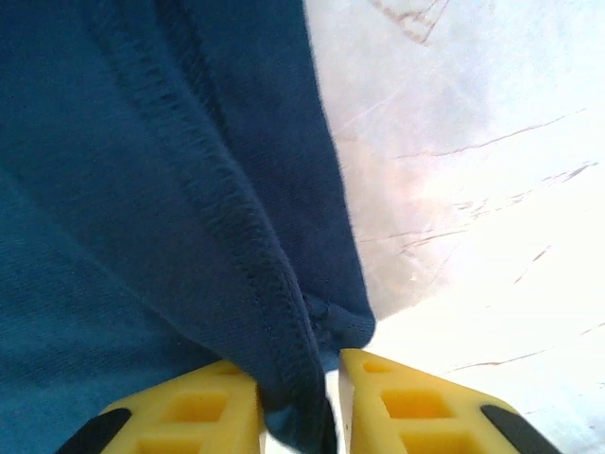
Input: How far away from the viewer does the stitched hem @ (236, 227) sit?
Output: Its depth is about 72 mm.
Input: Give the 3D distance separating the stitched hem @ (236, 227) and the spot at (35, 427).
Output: Looks like 73 mm.
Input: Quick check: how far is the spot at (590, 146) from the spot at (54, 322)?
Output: It comes to 135 mm.
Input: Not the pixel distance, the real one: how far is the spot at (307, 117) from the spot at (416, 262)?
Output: Around 48 mm, point to point.
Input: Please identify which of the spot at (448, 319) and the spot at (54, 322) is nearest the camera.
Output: That's the spot at (54, 322).
